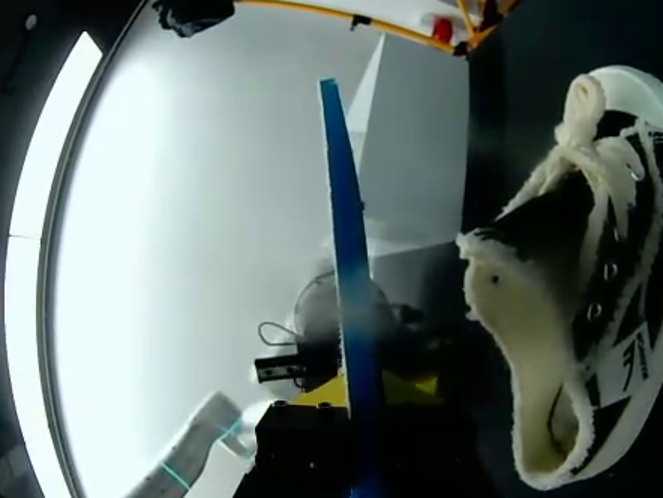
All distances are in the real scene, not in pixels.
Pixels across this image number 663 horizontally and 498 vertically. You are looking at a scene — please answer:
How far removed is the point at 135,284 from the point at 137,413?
2.475 ft

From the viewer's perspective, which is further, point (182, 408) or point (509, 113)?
point (182, 408)

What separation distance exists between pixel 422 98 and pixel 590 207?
0.336 meters

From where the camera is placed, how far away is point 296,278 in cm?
158.4

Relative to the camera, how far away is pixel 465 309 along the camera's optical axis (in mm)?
330

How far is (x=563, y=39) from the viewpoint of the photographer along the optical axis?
0.638ft

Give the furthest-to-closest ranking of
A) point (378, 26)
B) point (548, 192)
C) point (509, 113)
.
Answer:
point (378, 26)
point (509, 113)
point (548, 192)

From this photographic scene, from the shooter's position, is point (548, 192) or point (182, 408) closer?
point (548, 192)

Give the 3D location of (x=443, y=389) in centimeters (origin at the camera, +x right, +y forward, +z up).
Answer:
(13.2, 34.0, -17.1)

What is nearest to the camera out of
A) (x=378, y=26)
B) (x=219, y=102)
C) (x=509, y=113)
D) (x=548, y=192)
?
(x=548, y=192)

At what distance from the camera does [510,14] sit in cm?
28.5

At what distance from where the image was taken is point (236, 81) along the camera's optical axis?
1.617 m

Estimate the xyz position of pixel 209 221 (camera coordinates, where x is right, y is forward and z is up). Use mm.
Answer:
(-633, 1551, 145)

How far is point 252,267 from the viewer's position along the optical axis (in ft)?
5.121

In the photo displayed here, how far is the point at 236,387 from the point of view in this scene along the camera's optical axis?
58.84 inches

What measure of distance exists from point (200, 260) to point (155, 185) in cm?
50.2

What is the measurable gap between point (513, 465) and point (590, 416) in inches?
5.99

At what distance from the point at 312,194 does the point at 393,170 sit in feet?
4.203

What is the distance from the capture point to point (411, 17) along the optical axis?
1746 millimetres

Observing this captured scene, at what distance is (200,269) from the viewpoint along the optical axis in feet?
5.014

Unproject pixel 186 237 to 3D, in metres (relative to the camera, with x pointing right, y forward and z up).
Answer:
(-0.756, 1.531, 0.063)

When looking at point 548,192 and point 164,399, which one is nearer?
point 548,192

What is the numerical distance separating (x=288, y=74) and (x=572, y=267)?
190.7 cm
